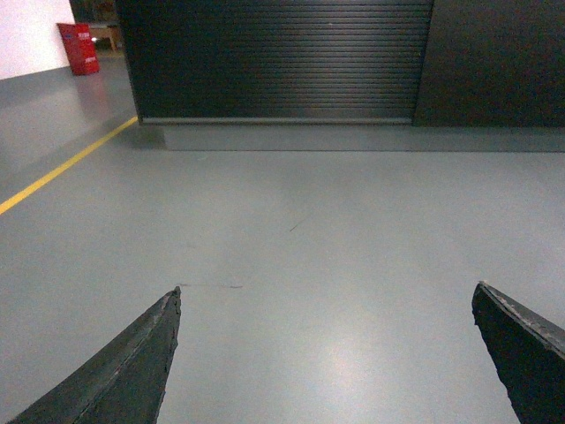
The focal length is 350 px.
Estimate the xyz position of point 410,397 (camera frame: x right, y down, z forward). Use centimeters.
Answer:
(23.4, 35.1, 68.7)

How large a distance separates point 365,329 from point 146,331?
82.1 centimetres

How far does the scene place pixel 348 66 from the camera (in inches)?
63.20

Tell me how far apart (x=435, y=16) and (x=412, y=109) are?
1.277ft

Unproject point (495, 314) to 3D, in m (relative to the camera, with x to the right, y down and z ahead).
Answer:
(0.051, 0.024, 0.087)

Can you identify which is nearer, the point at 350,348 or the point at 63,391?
the point at 63,391

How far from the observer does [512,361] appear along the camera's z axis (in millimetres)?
81

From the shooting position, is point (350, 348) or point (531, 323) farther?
point (350, 348)

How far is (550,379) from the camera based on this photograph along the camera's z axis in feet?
0.232

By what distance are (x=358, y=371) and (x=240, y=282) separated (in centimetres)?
40.0

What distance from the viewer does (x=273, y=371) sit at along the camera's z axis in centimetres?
75.2

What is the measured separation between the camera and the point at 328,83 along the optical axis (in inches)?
65.03

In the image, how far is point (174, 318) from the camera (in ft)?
0.307

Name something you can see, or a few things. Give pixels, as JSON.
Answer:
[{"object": "checkout", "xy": [278, 57]}]

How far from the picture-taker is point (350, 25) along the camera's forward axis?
1.518 meters

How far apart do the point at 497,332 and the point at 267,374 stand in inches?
28.79

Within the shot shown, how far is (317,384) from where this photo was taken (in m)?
0.726

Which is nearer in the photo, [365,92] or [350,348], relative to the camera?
[350,348]
